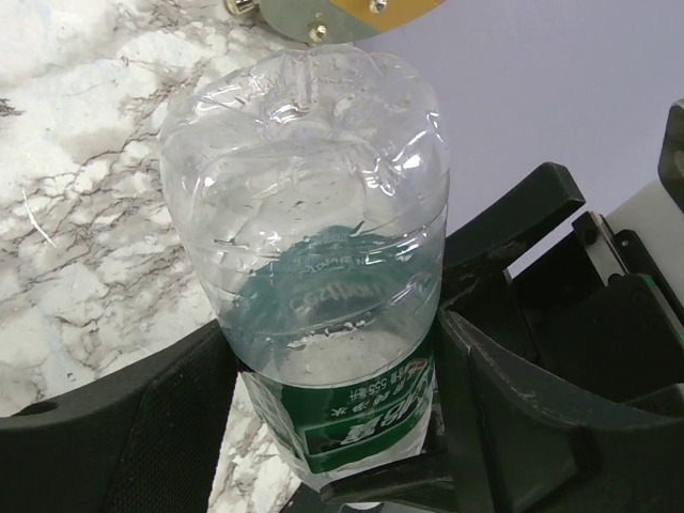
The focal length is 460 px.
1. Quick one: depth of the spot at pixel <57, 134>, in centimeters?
I'd say 32.0 cm.
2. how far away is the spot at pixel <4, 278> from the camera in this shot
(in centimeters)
The depth is 27.8 cm.
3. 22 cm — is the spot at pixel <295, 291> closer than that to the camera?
Yes.
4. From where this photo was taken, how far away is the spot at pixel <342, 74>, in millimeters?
111 mm.
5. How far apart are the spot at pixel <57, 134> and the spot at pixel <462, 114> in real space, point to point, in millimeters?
Best guess: 596 mm.
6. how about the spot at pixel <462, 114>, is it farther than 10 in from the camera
Yes.
